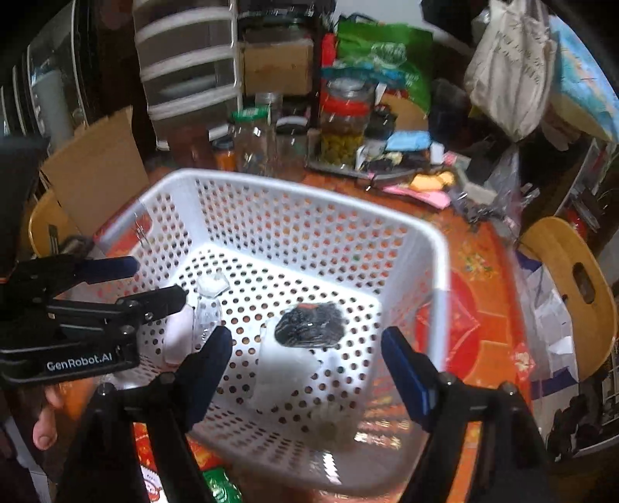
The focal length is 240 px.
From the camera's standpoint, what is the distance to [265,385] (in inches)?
7.99

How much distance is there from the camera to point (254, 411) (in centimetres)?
19.2

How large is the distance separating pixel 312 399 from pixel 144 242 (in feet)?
0.805

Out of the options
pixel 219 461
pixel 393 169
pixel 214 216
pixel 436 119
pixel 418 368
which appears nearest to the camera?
pixel 418 368

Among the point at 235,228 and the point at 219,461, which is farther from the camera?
the point at 235,228

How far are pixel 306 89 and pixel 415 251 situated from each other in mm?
776

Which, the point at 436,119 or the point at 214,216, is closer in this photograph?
the point at 214,216

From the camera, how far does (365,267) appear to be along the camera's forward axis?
0.250 m

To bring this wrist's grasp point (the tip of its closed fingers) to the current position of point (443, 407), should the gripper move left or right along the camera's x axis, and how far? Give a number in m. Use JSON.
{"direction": "right", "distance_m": 0.041}

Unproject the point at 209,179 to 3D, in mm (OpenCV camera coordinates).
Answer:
(-108, -97, 239)

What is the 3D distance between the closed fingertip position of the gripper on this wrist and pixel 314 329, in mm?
86

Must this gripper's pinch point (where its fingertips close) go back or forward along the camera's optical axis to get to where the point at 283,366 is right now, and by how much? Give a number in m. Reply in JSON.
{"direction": "forward", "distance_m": 0.083}

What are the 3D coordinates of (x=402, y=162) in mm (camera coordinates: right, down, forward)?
(190, -203, 410)

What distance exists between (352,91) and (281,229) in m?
0.326

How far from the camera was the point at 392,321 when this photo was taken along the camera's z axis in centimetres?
22.3

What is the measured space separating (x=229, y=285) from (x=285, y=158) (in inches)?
9.74

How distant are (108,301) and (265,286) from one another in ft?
0.610

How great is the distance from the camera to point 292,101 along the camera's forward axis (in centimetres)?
71.7

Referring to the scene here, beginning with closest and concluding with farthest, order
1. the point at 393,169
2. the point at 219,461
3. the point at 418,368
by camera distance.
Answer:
the point at 418,368
the point at 219,461
the point at 393,169

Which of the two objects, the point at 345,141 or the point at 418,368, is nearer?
the point at 418,368

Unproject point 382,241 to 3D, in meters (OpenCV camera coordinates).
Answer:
(0.072, -0.023, 0.217)

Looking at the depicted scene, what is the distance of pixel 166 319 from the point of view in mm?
244

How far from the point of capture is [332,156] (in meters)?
0.431

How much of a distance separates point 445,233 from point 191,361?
1.335 feet

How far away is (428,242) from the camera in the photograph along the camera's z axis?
0.589 feet

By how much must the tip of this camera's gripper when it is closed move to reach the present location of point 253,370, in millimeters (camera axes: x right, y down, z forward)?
(-53, 68, 87)

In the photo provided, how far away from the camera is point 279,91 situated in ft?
2.220
